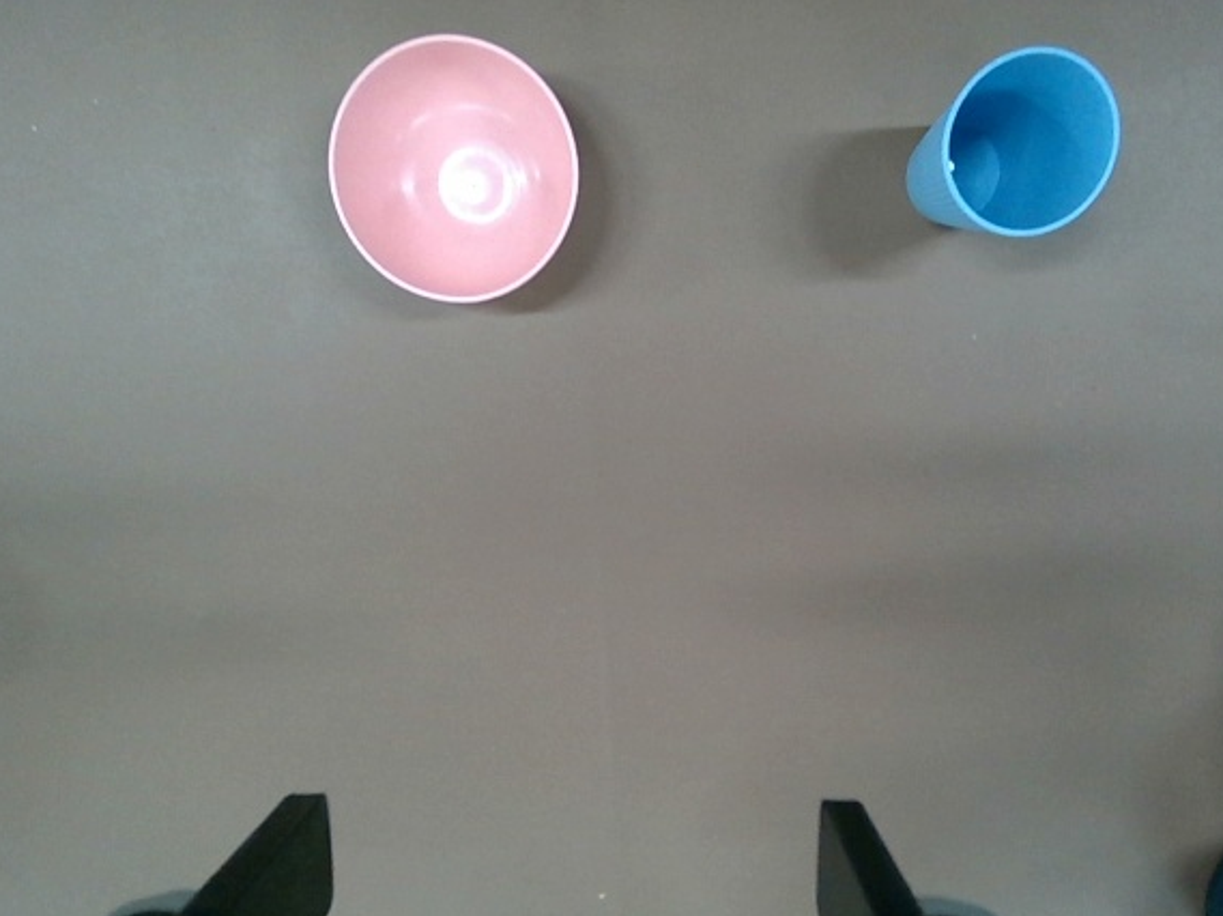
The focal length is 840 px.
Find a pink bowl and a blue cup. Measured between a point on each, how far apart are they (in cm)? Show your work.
Pink bowl: at (452, 140), depth ~ 47.9 cm
Blue cup: at (1022, 155), depth ~ 46.1 cm
Offset across the image ~ 32.2 cm
Depth offset = 47.9 - 46.1 = 1.8 cm
Distance = sqrt(offset across the image**2 + depth offset**2) = sqrt(32.2**2 + 1.8**2) = 32.3 cm
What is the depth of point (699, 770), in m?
0.59
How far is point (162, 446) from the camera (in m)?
0.54
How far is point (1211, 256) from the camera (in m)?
0.50
